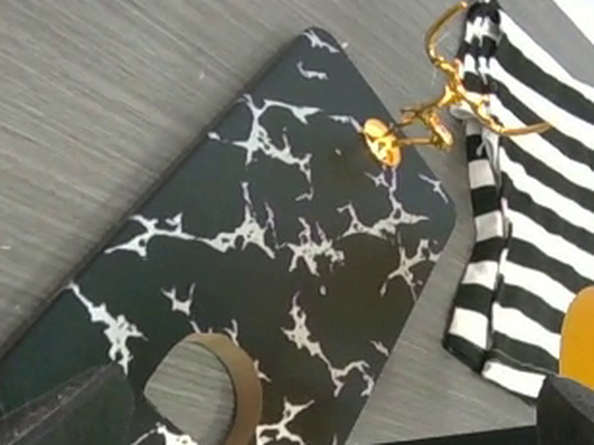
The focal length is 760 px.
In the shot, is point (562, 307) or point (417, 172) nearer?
point (417, 172)

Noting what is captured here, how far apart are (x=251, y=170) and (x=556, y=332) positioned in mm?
269

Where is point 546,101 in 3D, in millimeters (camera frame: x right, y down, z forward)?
(191, -92, 578)

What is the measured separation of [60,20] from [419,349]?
244 millimetres

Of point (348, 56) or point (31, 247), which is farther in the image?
point (348, 56)

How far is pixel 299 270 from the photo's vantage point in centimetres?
34.9

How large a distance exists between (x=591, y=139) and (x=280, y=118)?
343 mm

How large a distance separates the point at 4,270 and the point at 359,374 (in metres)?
0.165

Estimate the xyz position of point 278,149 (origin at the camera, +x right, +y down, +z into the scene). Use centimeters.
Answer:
(-0.8, -3.4, 36.2)

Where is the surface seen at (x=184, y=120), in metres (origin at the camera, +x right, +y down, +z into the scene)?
(-0.051, -0.046, 0.356)

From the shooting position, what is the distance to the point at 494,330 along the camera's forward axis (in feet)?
1.455

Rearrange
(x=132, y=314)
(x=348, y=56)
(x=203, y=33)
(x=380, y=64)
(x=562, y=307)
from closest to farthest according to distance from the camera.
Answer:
(x=132, y=314) < (x=203, y=33) < (x=348, y=56) < (x=380, y=64) < (x=562, y=307)

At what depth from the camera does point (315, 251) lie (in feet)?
1.179

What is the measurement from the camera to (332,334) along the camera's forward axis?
1.154ft

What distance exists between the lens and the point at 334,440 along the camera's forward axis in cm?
33.3

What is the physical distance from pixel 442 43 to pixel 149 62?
0.792 ft

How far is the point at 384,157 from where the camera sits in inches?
16.27

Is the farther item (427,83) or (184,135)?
(427,83)

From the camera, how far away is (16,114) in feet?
0.992

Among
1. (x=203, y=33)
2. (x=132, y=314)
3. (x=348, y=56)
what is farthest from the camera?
(x=348, y=56)

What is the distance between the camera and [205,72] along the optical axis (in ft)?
1.220

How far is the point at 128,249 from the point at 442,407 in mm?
214

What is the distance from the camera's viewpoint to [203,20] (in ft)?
1.253
